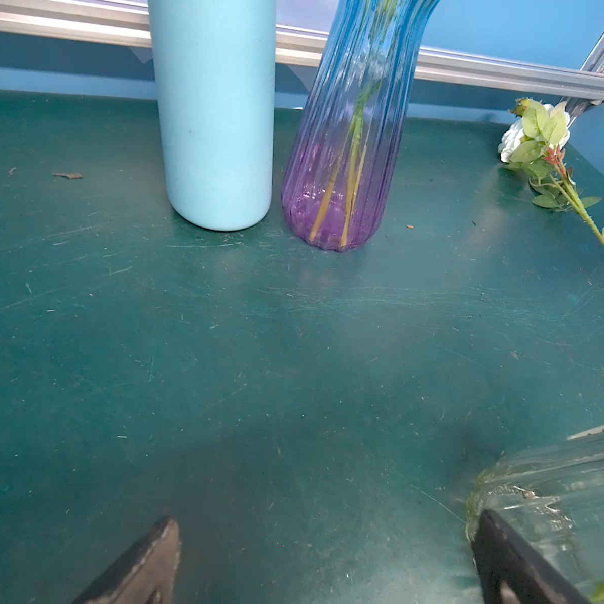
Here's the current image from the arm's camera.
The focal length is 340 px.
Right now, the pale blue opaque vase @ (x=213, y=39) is 9.8 inches from the gripper tips.
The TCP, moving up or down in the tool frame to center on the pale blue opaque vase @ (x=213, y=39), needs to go 5.5 inches up.
